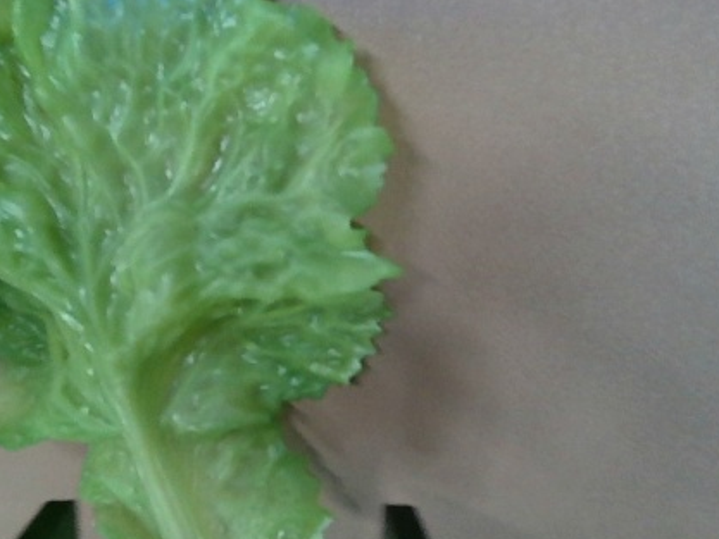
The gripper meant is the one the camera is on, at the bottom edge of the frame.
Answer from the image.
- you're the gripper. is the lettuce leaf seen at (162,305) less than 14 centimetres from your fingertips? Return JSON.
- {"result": true}
